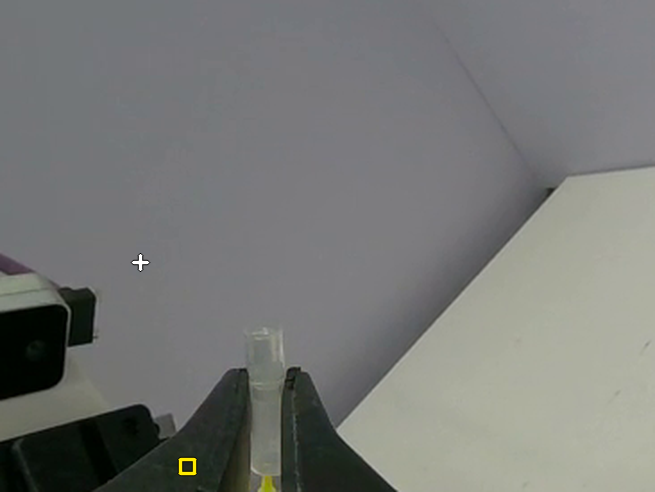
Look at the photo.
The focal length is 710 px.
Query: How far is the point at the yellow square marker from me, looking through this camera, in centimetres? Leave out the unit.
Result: 9.0
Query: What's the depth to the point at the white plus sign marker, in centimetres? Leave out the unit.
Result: 75.9
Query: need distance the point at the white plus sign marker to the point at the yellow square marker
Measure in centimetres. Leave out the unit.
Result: 69.4
